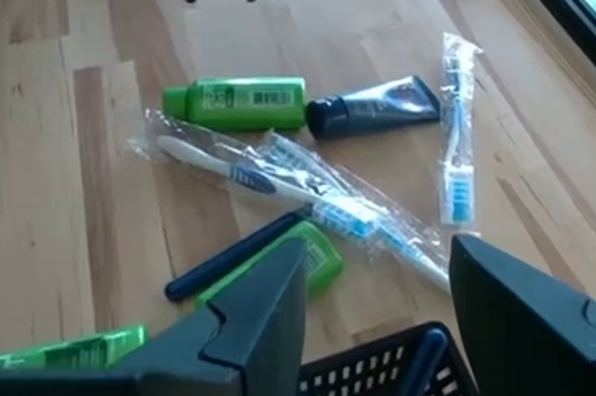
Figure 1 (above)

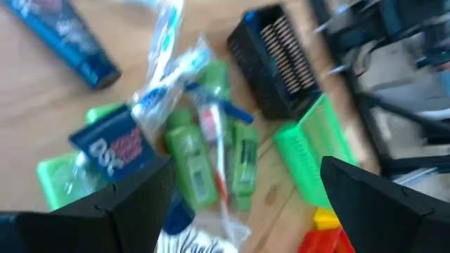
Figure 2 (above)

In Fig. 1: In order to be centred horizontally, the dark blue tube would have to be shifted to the right.
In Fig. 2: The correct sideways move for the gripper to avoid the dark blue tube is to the right.
